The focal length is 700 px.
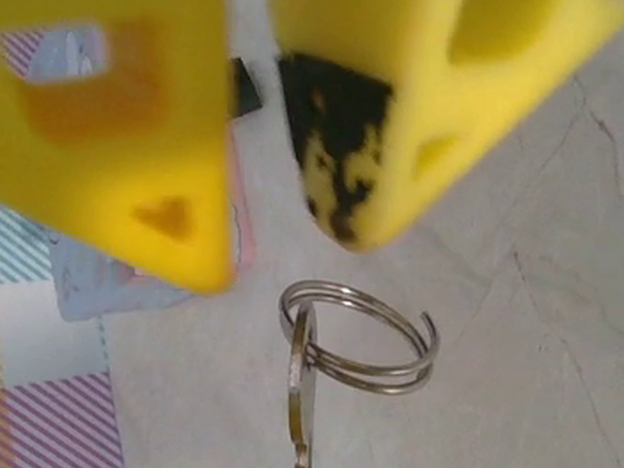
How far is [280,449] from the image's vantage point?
0.381 meters

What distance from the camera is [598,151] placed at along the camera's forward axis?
9.06 inches

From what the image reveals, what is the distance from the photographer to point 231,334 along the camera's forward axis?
1.373 feet

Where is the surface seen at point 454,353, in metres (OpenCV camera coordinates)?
(0.058, 0.049, 0.279)

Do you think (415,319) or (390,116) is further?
(415,319)

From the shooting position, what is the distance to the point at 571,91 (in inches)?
9.33

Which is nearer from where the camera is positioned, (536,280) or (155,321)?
(536,280)

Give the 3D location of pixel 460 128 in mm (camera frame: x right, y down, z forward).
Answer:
(14, -10, 65)

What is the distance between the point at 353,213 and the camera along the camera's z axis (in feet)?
0.244

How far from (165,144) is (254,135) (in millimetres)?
341

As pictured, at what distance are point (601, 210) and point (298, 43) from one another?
0.601ft

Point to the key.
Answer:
(302, 447)

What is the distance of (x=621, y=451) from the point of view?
0.224m

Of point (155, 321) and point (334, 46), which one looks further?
point (155, 321)

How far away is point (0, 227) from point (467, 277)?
463 millimetres

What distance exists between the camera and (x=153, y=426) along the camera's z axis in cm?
51.7

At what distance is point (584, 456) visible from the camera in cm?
23.4

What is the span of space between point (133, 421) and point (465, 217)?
37.3cm
